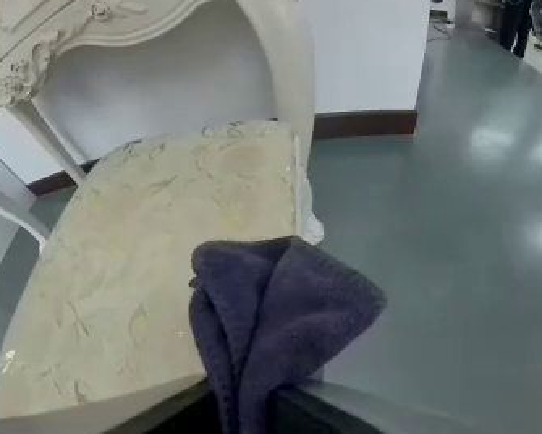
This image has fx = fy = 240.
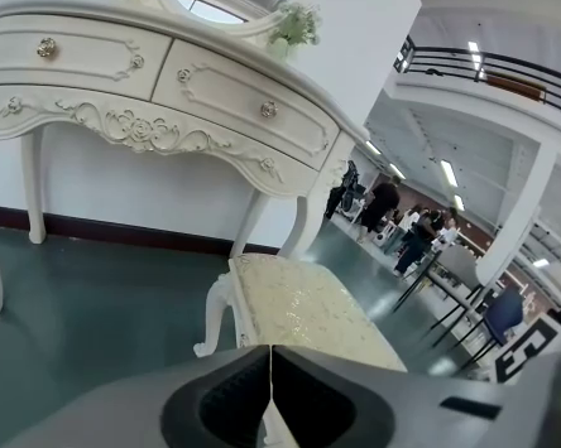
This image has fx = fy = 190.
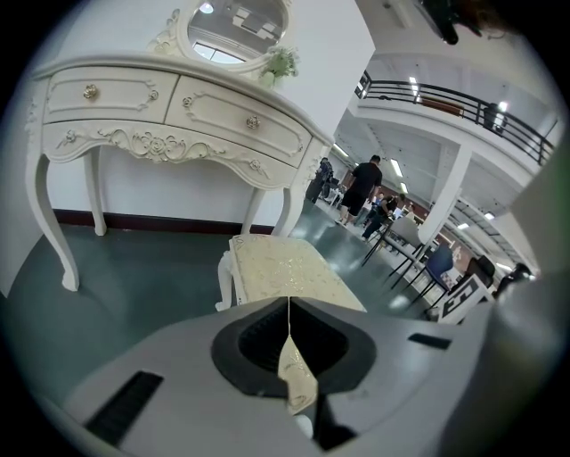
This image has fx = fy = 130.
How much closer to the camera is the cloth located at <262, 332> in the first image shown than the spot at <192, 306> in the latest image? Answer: 38.1 cm.
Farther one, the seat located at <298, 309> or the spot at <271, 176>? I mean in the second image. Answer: The spot at <271, 176>.
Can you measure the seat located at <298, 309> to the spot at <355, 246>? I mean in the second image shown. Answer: Roughly 278.0 cm.
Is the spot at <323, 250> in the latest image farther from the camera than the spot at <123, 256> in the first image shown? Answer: Yes.
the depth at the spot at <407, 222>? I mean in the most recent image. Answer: Roughly 143.7 cm.
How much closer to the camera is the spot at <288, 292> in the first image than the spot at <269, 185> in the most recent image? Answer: 30.6 cm.
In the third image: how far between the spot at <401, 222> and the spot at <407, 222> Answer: Roughly 10.2 cm.
